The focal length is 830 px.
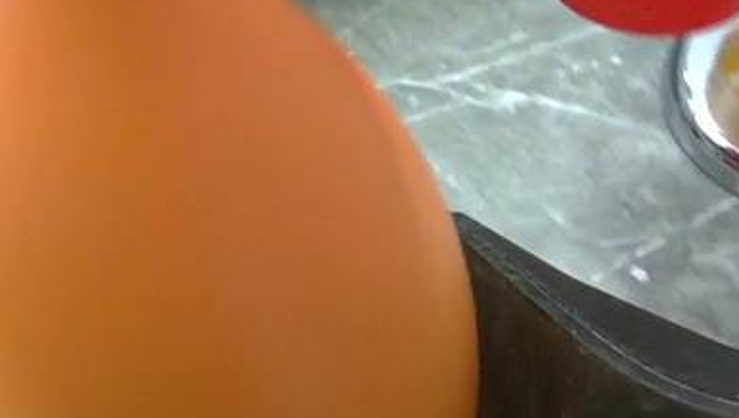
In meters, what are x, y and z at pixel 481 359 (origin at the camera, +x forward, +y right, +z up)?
(0.129, 0.015, -0.022)

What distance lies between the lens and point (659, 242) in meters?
0.45

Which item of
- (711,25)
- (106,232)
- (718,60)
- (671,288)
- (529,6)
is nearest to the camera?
(106,232)

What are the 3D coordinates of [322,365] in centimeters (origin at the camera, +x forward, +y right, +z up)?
(8.6, -0.5, -1.5)

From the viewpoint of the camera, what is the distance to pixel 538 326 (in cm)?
10.8

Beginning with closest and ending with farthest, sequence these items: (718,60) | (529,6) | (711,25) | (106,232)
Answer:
(106,232), (711,25), (718,60), (529,6)

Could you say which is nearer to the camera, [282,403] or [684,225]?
[282,403]

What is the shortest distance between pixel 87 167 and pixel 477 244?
7.3 centimetres

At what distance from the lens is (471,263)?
131 millimetres

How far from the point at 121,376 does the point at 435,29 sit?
0.48 meters

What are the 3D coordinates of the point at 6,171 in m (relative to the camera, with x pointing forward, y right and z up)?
(0.073, -0.034, 0.003)

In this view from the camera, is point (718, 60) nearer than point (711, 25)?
No

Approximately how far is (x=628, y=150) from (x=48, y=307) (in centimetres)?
43.0

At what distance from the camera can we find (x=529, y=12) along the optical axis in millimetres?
523

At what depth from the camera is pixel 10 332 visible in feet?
0.25

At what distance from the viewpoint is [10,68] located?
72 millimetres

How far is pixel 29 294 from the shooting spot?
0.07m

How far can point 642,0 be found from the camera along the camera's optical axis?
28.3 centimetres

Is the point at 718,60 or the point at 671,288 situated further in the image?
the point at 718,60

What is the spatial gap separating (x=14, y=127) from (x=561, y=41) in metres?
0.47

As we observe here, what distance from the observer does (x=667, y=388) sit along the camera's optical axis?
0.08 m

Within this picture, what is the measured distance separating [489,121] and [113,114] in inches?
17.06
